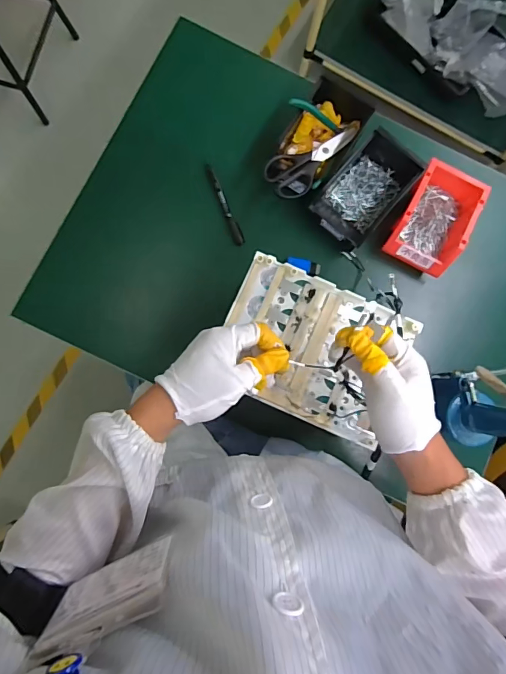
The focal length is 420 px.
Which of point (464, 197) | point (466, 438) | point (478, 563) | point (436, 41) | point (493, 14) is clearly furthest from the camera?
point (436, 41)

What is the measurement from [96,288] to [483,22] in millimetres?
1641

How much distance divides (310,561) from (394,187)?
63.8cm

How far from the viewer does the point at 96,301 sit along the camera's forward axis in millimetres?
734

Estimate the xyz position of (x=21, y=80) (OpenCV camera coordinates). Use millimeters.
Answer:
(-761, -844, 1367)

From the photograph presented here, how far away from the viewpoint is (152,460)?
37.2cm

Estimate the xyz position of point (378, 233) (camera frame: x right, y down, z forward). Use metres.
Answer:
(0.223, -0.183, 0.737)

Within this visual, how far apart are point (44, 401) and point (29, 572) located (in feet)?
4.095

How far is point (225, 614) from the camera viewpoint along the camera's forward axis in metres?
0.243

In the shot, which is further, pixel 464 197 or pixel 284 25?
pixel 284 25

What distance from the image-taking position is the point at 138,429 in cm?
36.1

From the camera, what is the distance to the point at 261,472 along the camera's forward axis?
414mm

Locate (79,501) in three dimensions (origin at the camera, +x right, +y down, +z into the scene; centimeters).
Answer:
(-14.5, 13.8, 34.9)

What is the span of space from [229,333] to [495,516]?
280 millimetres

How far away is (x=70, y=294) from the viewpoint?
0.707 m

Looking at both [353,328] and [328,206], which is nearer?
[353,328]

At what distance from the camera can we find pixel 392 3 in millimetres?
1477

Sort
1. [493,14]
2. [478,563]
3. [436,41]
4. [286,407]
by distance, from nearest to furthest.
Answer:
[478,563]
[286,407]
[493,14]
[436,41]

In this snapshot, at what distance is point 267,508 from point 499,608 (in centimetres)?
21.1

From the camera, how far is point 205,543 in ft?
0.990

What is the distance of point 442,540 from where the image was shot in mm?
370

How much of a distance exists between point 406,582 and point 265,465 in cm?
16.5

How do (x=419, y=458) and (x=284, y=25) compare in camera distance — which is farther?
(x=284, y=25)
